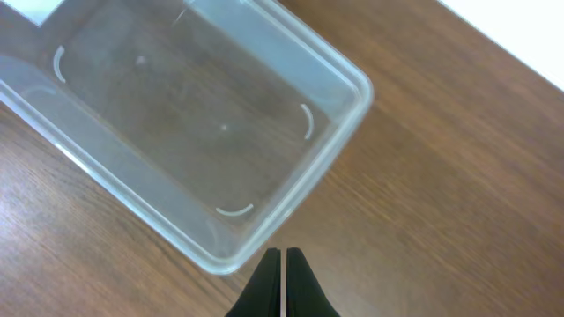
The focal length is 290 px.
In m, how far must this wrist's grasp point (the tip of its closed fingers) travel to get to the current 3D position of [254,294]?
0.03

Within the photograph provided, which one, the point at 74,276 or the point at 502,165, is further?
the point at 502,165

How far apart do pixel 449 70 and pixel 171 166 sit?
33.3cm

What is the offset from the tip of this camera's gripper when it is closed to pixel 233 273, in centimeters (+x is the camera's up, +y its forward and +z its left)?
(-8.7, 20.4, 4.8)

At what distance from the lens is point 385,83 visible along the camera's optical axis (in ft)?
1.06

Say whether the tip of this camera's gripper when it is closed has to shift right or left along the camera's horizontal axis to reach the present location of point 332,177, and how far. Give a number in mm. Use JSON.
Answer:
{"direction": "right", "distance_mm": 58}

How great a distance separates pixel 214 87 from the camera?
0.32m

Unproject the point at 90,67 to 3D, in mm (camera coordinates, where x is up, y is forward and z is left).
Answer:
(101, 317, 211)

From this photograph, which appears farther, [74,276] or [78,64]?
[78,64]

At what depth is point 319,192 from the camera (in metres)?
0.31

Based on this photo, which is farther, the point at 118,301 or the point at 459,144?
the point at 459,144

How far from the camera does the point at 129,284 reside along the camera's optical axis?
0.29 metres

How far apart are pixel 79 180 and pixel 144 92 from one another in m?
0.12

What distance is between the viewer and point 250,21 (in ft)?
1.07

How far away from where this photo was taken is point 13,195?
30.1 cm

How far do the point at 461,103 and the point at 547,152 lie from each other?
4.40 inches

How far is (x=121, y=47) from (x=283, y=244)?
283 mm

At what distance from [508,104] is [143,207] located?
42.5cm

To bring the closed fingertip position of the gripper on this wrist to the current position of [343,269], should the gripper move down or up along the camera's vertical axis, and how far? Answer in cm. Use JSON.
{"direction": "down", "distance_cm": 8.3}

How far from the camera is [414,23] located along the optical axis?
1.093 ft

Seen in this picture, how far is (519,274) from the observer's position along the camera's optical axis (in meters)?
0.31

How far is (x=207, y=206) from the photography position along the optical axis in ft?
1.00

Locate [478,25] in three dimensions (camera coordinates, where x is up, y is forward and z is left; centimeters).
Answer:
(15.4, 33.0, -23.2)

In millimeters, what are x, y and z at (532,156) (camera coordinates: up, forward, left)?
(1, 321, -287)

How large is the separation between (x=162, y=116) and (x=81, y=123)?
89 mm
